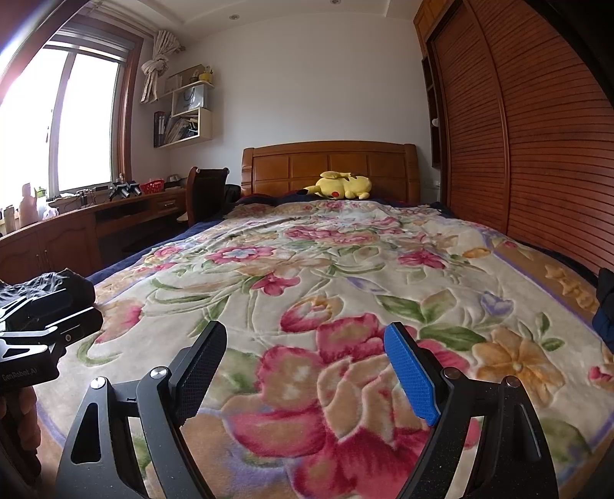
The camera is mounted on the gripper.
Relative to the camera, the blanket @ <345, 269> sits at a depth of 1.8 feet.
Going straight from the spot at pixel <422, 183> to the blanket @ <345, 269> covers 5.0 feet.
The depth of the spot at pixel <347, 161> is 5.4 feet.
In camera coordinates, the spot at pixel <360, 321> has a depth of 1.1 feet.
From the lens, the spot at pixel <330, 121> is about 5.4 feet away.
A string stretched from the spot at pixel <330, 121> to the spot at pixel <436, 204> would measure 3.3 feet.
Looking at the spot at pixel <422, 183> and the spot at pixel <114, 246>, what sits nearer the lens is the spot at pixel <114, 246>.
